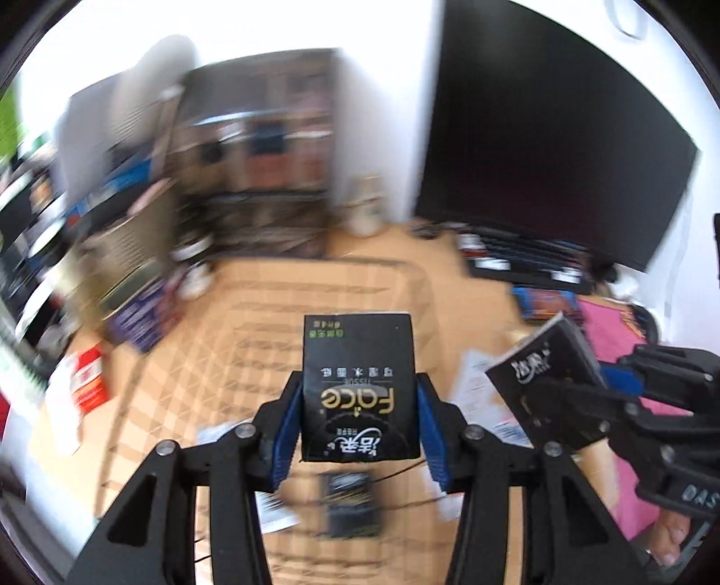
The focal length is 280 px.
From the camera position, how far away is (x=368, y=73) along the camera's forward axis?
323 millimetres

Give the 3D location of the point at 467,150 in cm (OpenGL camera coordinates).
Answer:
(13.0, 18.2, -26.9)

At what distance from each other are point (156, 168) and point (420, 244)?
47.6 cm

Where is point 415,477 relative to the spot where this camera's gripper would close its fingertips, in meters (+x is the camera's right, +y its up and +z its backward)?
(0.056, -0.127, -0.090)

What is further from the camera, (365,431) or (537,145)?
(537,145)

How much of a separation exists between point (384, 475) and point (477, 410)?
11.7cm

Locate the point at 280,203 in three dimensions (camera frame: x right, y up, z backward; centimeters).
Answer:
(-10.7, 14.3, -35.9)

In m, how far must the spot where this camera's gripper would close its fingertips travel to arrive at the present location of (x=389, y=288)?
0.27

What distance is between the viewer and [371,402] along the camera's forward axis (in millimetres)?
101

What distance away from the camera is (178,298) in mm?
333

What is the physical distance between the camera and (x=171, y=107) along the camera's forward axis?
254 millimetres

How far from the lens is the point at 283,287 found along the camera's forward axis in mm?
384

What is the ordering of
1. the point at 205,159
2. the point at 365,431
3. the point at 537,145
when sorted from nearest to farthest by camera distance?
the point at 365,431
the point at 537,145
the point at 205,159

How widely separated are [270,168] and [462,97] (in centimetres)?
25.3

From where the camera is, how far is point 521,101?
207mm

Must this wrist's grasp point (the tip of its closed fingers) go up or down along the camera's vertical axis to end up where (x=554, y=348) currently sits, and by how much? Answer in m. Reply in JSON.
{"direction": "up", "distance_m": 0.018}

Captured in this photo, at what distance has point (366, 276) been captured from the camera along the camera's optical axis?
40.8cm

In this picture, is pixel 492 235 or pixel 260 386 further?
pixel 492 235

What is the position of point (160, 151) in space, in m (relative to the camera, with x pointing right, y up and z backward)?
(-0.297, 0.234, -0.291)

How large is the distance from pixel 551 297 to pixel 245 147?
515 millimetres

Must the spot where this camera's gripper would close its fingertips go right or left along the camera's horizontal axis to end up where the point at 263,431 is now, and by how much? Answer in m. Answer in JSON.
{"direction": "left", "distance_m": 0.029}

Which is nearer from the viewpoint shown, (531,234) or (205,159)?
(205,159)

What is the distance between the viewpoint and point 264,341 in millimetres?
320

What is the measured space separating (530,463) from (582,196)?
401 millimetres

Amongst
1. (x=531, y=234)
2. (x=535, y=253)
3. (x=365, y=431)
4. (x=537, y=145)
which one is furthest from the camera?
(x=535, y=253)

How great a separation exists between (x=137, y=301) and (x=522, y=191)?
501mm

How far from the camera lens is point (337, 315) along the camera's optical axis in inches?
4.57
